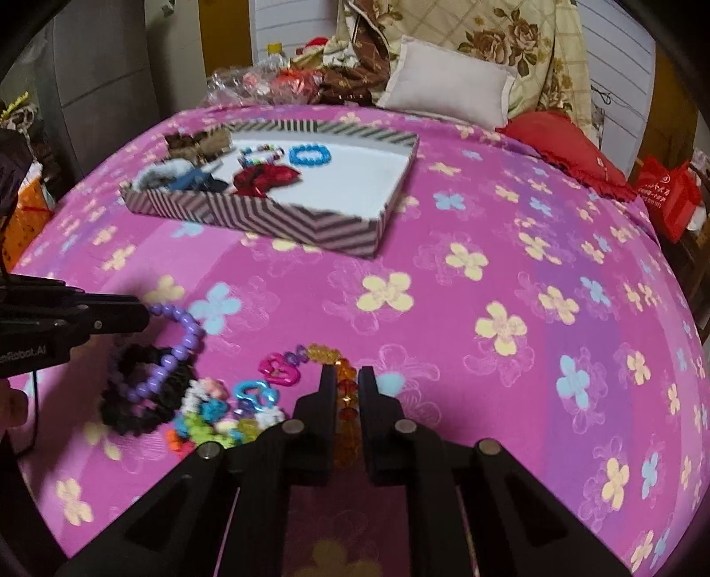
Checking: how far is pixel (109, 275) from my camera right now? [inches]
The camera is 7.6 inches from pixel (109, 275).
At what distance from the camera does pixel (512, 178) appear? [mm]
About 318 millimeters from the camera.
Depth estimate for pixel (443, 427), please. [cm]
Close to 12.2 centimeters.
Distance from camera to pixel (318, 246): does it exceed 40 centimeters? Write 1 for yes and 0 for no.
0
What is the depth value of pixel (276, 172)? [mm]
Approximately 258 millimeters.
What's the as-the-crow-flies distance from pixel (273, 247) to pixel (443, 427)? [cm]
Close to 17.3 centimeters.
